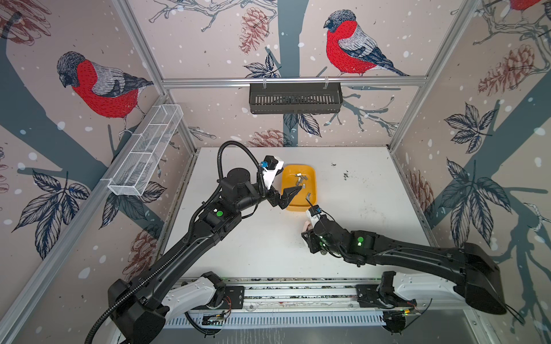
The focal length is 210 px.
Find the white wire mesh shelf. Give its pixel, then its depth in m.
(163, 118), 0.929 m
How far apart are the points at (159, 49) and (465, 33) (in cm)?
118.8
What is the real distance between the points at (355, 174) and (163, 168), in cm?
96.2
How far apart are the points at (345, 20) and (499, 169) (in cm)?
71.9
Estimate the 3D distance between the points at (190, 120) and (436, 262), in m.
1.16
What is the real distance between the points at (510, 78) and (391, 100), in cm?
47.9
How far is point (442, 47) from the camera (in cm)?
83.0
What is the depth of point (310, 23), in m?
0.80
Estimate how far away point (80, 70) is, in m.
0.60
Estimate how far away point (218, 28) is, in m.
0.81
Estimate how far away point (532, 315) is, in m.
0.57
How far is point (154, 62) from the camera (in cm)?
87.4
